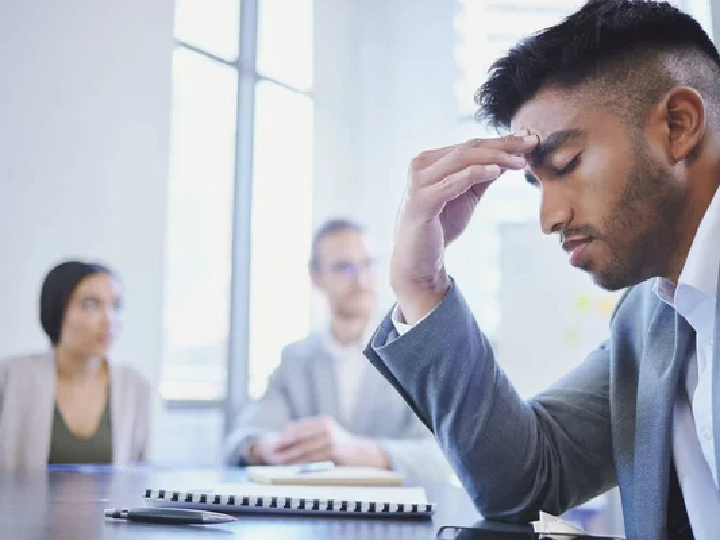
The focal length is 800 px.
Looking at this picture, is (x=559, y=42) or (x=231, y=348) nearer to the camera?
(x=559, y=42)

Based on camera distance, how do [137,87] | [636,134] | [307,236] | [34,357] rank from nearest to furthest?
[636,134] → [34,357] → [137,87] → [307,236]

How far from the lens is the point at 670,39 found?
1.08 metres

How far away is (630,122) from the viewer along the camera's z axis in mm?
1033

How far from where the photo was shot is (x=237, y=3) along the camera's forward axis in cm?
441

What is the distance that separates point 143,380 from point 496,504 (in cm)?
227

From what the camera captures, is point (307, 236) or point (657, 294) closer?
point (657, 294)

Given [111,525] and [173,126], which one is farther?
[173,126]

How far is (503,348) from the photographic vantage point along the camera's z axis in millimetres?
3931

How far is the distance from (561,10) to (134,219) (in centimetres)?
254

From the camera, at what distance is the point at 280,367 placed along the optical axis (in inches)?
108

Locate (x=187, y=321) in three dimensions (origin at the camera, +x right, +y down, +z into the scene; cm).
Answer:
(-86, 26, 400)

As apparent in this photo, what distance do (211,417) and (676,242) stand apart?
11.0 feet

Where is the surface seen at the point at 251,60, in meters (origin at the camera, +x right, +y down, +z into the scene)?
(-0.59, -1.16, 4.40)

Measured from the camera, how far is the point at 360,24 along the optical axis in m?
4.99

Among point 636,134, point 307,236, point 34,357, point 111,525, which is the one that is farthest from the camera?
point 307,236

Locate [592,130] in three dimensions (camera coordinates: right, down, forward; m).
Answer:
(0.30, -0.18, 1.03)

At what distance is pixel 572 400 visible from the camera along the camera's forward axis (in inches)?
45.0

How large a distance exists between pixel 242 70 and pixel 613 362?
361 cm

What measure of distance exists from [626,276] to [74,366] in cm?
231

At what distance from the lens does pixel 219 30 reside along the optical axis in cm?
428

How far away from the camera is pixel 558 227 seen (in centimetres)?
105

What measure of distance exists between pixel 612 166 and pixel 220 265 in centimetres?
337
